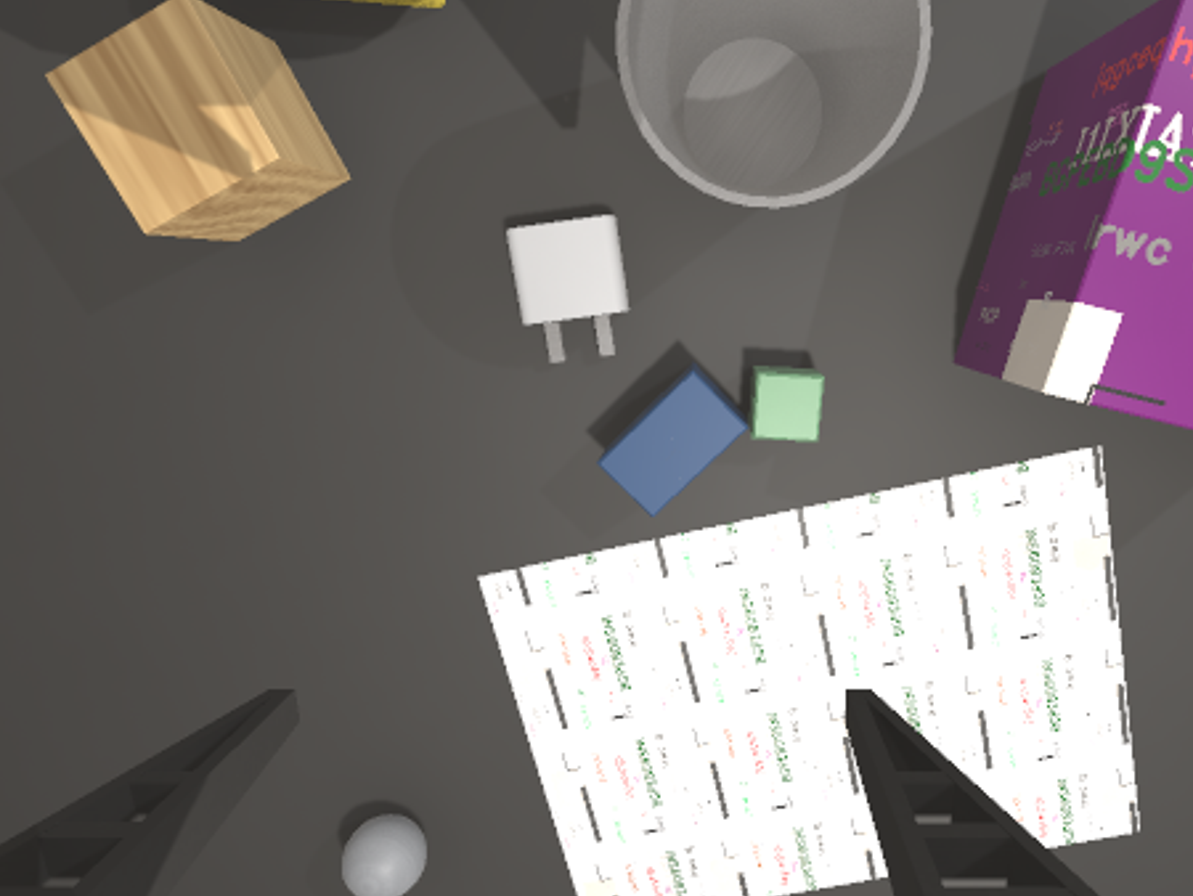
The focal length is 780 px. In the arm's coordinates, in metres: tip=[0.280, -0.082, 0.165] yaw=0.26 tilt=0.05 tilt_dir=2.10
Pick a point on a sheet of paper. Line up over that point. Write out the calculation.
Sheet of paper: pixel (759, 656)
Spot straight below the gripper: (662, 416)
Error right in the image ≈ 0.045 m
Error up in the image ≈ -0.125 m
Image right, in the arm's axes = (cos(yaw), sin(yaw)) = (cos(0.26), sin(0.26)) = (0.966, 0.257)
Image up, in the arm's axes = (-sin(yaw), cos(yaw)) = (-0.257, 0.966)
Move = error right · image right + error up · image up = 0.045 · (0.966, 0.257) + (-0.125) · (-0.257, 0.966) = (0.076, -0.109) m
Target = tip + move = (0.280, -0.082) + (0.076, -0.109) = (0.356, -0.191) m
Length of the move = √(0.076² + (-0.109)²) = 0.133 m
Already lined up (within 0.02 m)? 0.133 ≥ 0.02, so no
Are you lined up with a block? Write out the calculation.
Block: pixel (672, 441)
Spot straight below the gripper: (662, 416)
Error right in the image ≈ 0.004 m
Error up in the image ≈ -0.010 m
Image right, in the arm's axes = (cos(yaw), sin(yaw)) = (cos(0.26), sin(0.26)) = (0.966, 0.257)
Image up, in the arm's axes = (-sin(yaw), cos(yaw)) = (-0.257, 0.966)
Move = error right · image right + error up · image up = 0.004 · (0.966, 0.257) + (-0.010) · (-0.257, 0.966) = (0.006, -0.009) m
Target = tip + move = (0.280, -0.082) + (0.006, -0.009) = (0.286, -0.091) m
Length of the move = √(0.006² + (-0.009)²) = 0.011 m
Lined up (within 0.02 m)? 0.011 < 0.02, so yes
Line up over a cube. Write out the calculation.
Cube: pixel (197, 123)
Spot straight below the gripper: (662, 416)
Error right in the image ≈ -0.160 m
Error up in the image ≈ 0.108 m
Image right, in the arm's axes = (cos(yaw), sin(yaw)) = (cos(0.26), sin(0.26)) = (0.966, 0.257)
Image up, in the arm's axes = (-sin(yaw), cos(yaw)) = (-0.257, 0.966)
Move = error right · image right + error up · image up = -0.160 · (0.966, 0.257) + 0.108 · (-0.257, 0.966) = (-0.182, 0.063) m
Target = tip + move = (0.280, -0.082) + (-0.182, 0.063) = (0.098, -0.019) m
Length of the move = √((-0.182)² + 0.063²) = 0.193 m
Already lined up (within 0.02 m)? 0.193 ≥ 0.02, so no
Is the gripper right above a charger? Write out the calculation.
Charger: pixel (568, 277)
Spot straight below the gripper: (662, 416)
Error right in the image ≈ -0.039 m
Error up in the image ≈ 0.056 m
Image right, in the arm's axes = (cos(yaw), sin(yaw)) = (cos(0.26), sin(0.26)) = (0.966, 0.257)
Image up, in the arm's axes = (-sin(yaw), cos(yaw)) = (-0.257, 0.966)
Move = error right · image right + error up · image up = -0.039 · (0.966, 0.257) + 0.056 · (-0.257, 0.966) = (-0.052, 0.044) m
Target = tip + move = (0.280, -0.082) + (-0.052, 0.044) = (0.228, -0.038) m
Length of the move = √((-0.052)² + 0.044²) = 0.068 m
Lined up (within 0.02 m)? 0.068 ≥ 0.02, so no
